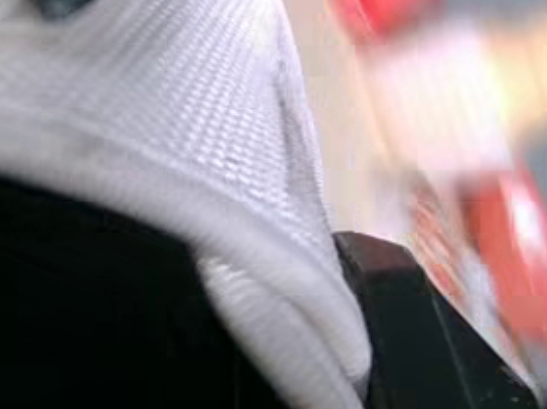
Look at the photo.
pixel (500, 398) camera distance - 0.065m.
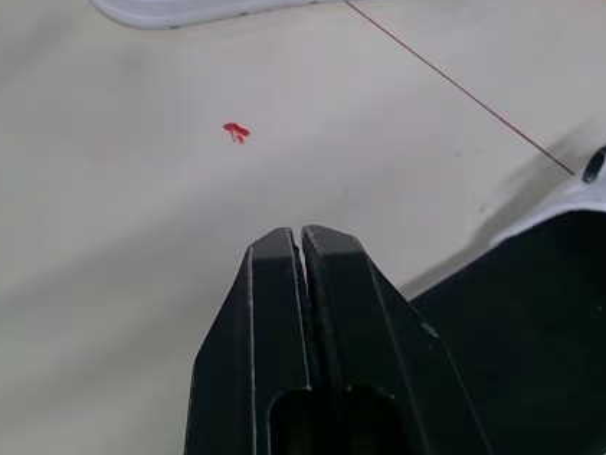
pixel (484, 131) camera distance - 0.314m.
